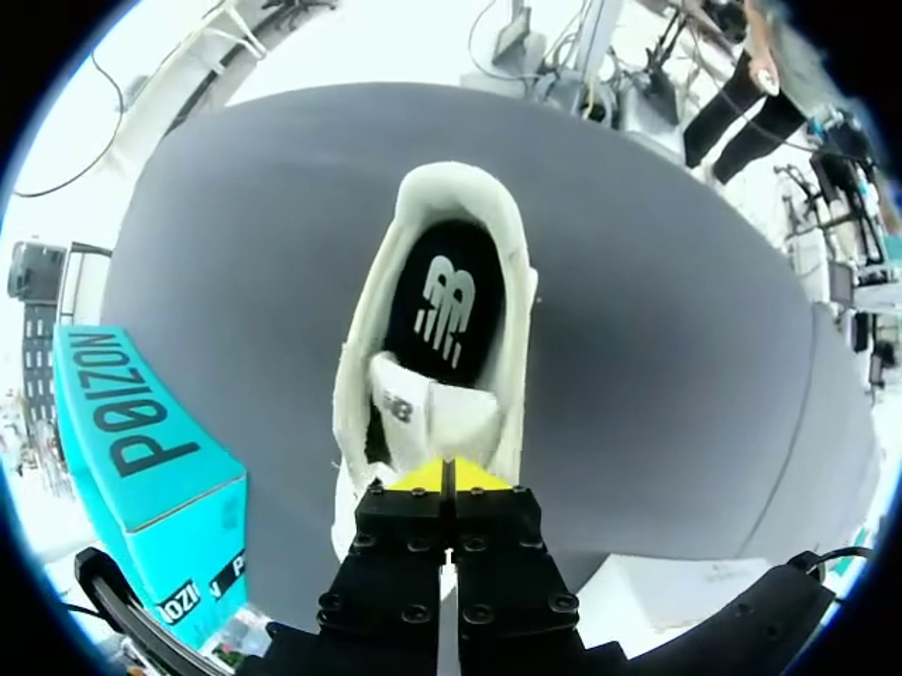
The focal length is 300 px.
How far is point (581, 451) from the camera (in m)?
0.196
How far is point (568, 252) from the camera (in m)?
0.197
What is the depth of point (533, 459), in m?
0.199
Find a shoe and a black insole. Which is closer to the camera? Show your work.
Shoe: pixel (409, 404), depth ~ 11.3 cm
Black insole: pixel (448, 295), depth ~ 16.5 cm
Comparison: 11.3 < 16.5
Closer to the camera: shoe
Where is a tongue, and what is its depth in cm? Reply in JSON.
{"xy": [433, 418], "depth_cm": 11.5}
